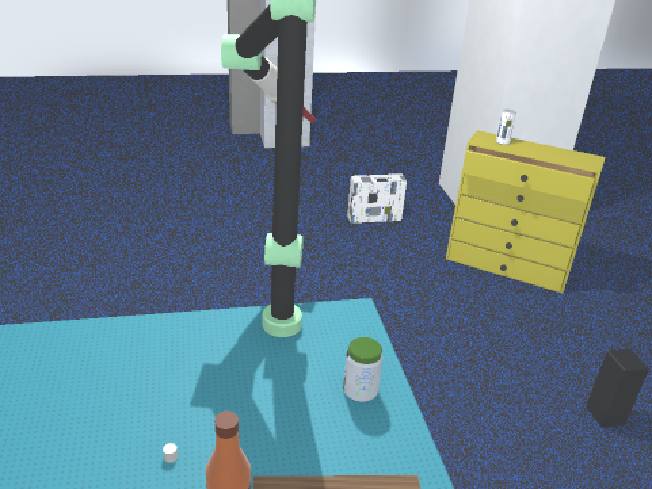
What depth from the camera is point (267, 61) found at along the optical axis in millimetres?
1239

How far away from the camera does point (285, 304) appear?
4.148ft

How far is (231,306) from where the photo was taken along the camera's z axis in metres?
2.514

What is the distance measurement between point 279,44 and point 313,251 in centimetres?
189.2

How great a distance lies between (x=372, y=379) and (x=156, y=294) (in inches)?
63.81

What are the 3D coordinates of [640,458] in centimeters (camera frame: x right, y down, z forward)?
(96.6, 65.9, 200.0)

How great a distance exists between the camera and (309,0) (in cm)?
99.5

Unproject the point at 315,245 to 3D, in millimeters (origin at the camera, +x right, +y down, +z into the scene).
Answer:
(-51, 6, 2939)

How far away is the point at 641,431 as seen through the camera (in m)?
2.095

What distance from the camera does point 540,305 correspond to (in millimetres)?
2648

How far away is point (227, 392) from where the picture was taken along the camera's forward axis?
1153 millimetres

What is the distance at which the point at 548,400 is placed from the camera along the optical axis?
2.187m

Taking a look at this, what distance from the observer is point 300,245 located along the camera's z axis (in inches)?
47.02

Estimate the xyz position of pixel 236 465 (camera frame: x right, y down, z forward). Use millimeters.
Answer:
(-116, 285, 820)

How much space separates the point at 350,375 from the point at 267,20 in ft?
2.051
